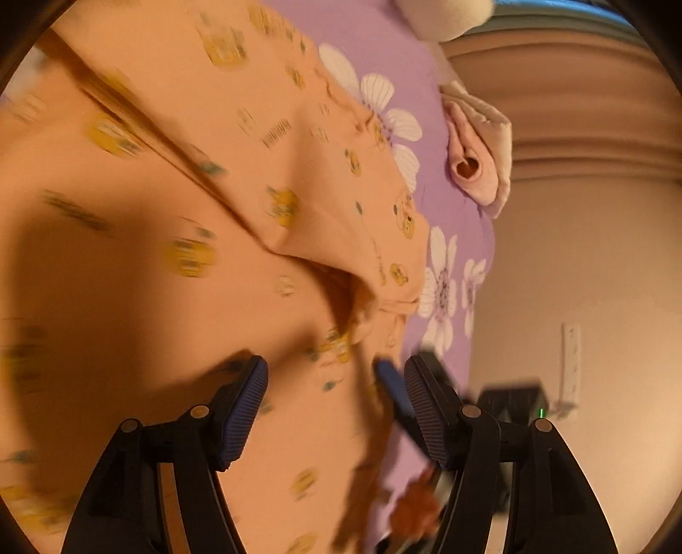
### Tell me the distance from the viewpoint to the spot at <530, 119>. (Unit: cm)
It's about 81.8 cm away.

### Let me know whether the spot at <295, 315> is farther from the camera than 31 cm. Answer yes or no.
no

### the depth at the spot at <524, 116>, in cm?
Approximately 82.1 cm.

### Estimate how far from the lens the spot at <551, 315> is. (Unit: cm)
It's roughly 87.6 cm from the lens.

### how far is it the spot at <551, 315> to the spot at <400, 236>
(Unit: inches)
Best guess: 41.8 in.

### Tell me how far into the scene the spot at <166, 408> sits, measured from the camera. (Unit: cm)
I'd estimate 8.6 cm.

